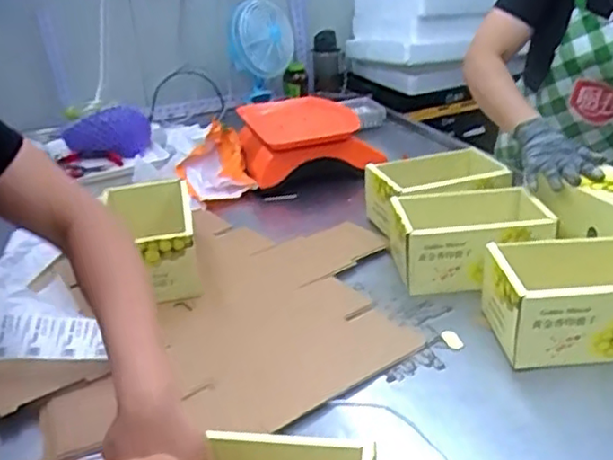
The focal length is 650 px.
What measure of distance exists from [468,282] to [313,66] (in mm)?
1035

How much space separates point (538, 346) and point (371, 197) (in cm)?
46.5

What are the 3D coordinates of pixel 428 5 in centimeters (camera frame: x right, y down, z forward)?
(31.4, -57.5, 166.0)

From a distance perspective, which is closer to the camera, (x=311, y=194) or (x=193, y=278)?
(x=193, y=278)

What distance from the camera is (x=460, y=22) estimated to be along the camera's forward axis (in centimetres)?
170.6

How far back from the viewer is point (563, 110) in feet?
4.01

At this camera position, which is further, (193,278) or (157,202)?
(157,202)

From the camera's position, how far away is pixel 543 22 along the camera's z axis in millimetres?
1210

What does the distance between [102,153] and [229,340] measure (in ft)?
1.95

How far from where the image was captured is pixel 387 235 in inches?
43.02

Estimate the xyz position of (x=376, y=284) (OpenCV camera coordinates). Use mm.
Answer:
(111, 86, 1026)

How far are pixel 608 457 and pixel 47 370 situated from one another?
0.67 metres

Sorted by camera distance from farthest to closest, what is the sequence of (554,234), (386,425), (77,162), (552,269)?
(77,162)
(554,234)
(552,269)
(386,425)

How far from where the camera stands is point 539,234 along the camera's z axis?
0.94 meters

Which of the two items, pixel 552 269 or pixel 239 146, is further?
pixel 239 146

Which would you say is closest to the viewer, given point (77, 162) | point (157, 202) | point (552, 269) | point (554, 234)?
point (552, 269)

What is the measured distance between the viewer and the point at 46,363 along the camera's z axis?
0.81m

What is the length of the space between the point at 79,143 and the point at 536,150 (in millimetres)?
928

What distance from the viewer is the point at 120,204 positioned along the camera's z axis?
1.09 meters

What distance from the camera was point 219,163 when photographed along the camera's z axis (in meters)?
1.39

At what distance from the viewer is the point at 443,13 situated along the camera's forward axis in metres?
1.69

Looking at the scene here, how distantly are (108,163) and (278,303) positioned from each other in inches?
21.72

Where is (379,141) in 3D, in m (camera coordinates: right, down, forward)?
(0.175, -0.213, 1.560)
